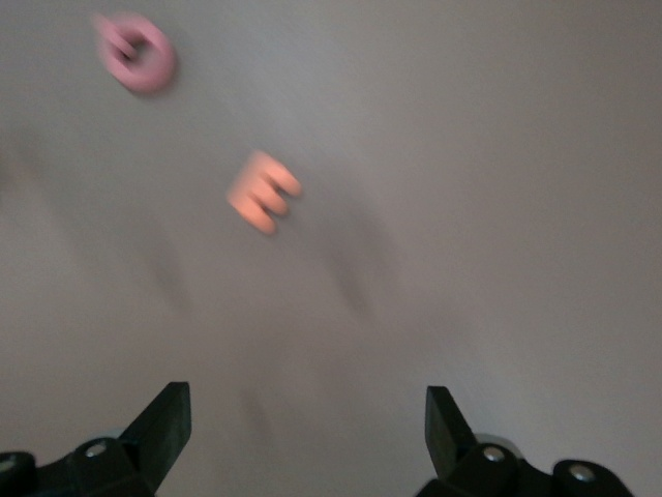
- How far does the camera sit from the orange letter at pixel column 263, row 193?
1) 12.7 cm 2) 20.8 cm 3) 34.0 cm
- 2
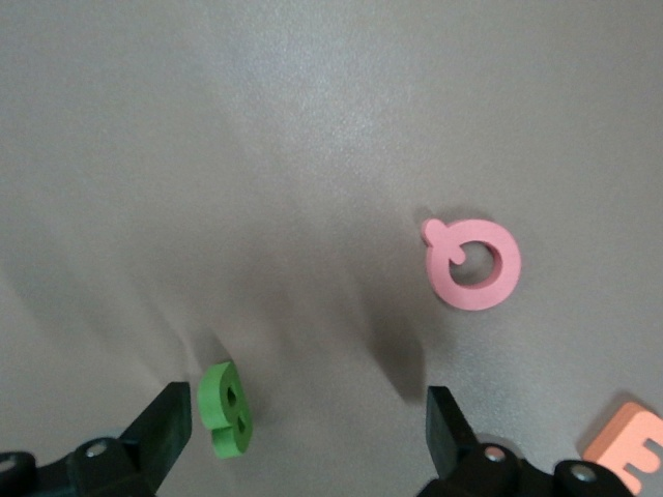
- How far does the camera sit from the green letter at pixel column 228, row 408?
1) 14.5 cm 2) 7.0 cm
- 1
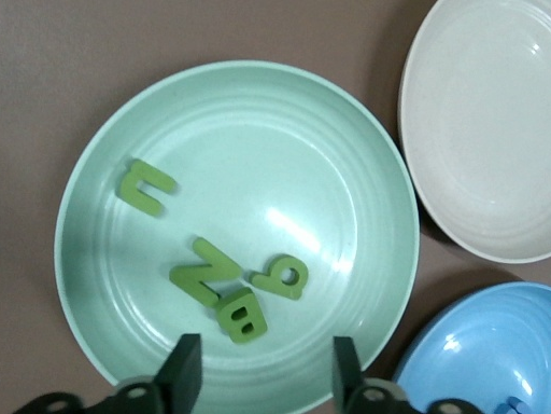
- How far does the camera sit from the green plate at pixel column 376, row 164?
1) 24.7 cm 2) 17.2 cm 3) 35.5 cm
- 1
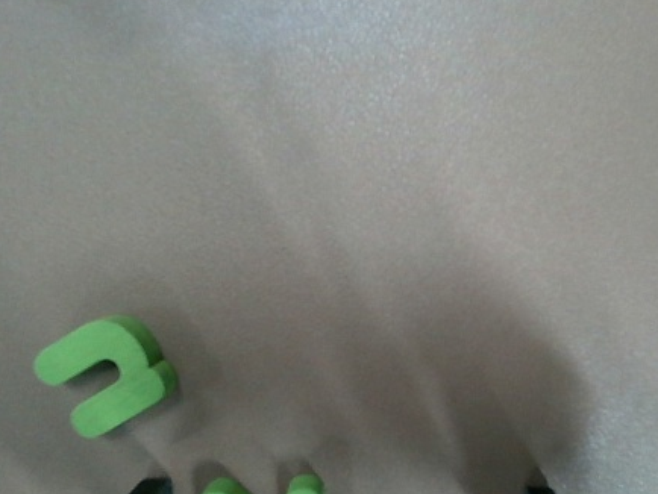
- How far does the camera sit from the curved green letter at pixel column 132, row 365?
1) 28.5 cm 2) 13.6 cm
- 2
